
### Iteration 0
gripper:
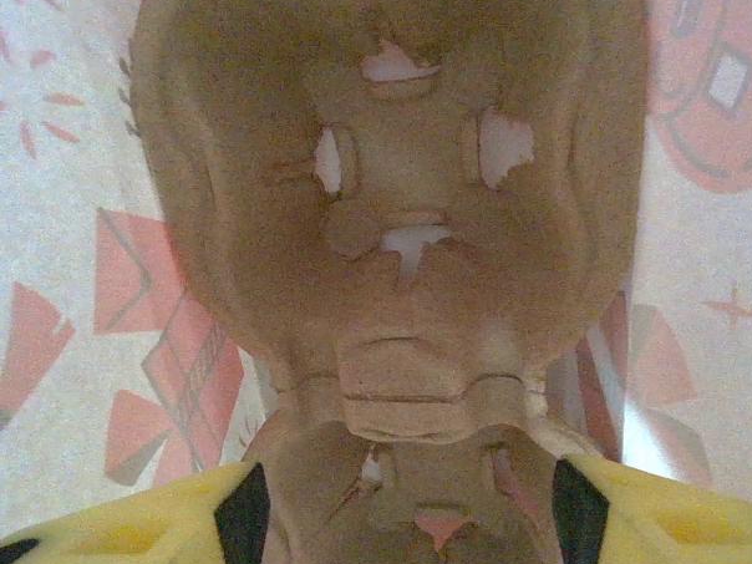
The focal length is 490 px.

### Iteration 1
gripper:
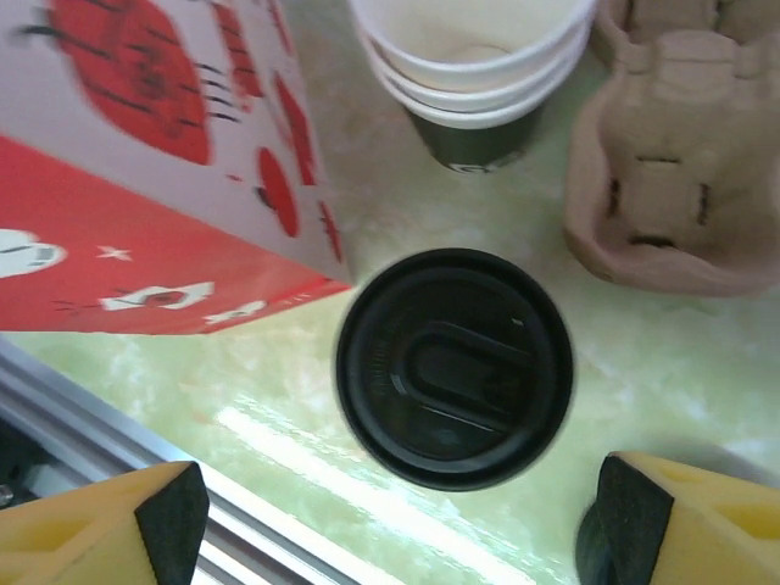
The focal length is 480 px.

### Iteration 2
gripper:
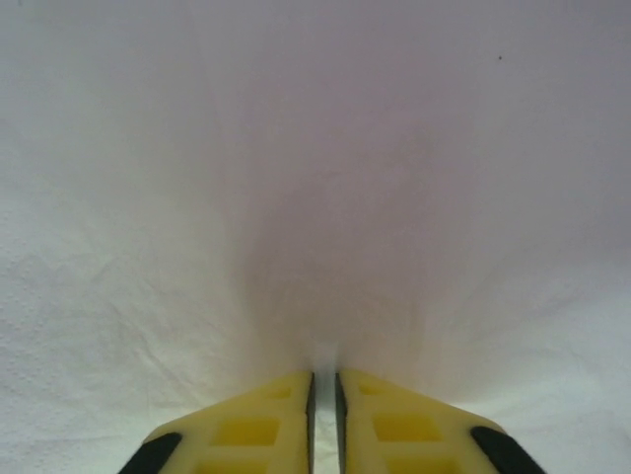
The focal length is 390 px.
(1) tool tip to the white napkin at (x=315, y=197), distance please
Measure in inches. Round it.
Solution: 2 in
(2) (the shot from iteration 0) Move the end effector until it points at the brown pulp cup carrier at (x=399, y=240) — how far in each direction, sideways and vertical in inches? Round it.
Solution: 0 in to the left, then 1 in up
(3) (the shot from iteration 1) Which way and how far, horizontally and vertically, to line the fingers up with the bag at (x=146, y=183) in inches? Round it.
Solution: 2 in to the left, then 2 in up
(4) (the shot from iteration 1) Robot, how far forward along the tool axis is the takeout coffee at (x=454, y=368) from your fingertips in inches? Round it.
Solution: 3 in
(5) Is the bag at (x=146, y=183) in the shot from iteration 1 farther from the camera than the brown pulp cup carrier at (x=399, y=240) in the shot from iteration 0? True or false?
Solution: false
